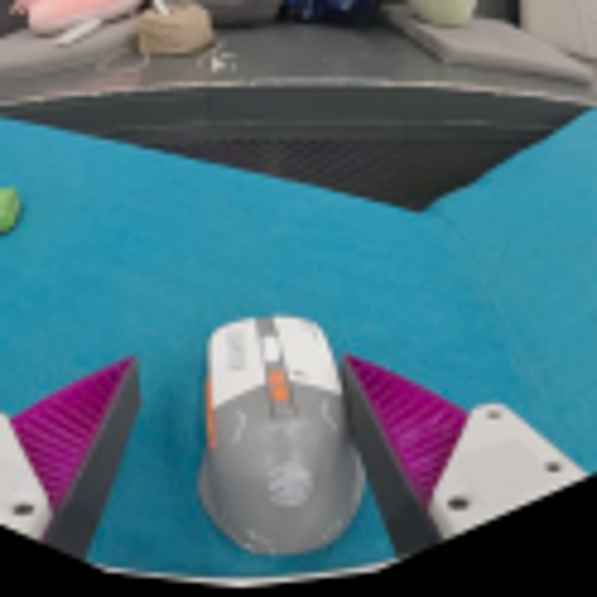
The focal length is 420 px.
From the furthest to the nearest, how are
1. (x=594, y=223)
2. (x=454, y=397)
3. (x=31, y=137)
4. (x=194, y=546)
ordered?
(x=31, y=137)
(x=594, y=223)
(x=454, y=397)
(x=194, y=546)

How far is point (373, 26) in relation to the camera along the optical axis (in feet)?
2.891

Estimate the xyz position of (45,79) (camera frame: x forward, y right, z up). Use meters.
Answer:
(0.551, -0.429, 0.358)

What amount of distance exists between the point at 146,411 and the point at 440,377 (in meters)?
0.157

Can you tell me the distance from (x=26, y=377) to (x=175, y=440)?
0.095m

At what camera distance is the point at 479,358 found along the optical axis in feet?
0.772

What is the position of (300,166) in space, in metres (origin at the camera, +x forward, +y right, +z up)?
(0.641, 0.006, 0.206)

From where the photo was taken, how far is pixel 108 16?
67.9cm

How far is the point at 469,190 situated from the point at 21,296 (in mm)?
398

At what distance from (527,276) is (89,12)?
3.014ft

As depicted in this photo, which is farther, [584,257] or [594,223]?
[594,223]

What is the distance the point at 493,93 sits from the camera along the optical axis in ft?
1.967

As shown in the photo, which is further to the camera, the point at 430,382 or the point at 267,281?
the point at 267,281

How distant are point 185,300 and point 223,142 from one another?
1.358ft

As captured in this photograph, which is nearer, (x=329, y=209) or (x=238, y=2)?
(x=329, y=209)

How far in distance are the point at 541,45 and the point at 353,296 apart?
3.398ft

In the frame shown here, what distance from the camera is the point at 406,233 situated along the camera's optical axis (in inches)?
12.49

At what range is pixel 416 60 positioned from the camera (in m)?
0.678

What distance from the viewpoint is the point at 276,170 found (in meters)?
0.637

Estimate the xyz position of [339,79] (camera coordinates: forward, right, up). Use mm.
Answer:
(566, 69, 320)

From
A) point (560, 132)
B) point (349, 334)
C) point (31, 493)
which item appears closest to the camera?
point (31, 493)

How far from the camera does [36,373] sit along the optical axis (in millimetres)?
204

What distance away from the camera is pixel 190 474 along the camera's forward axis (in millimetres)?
182
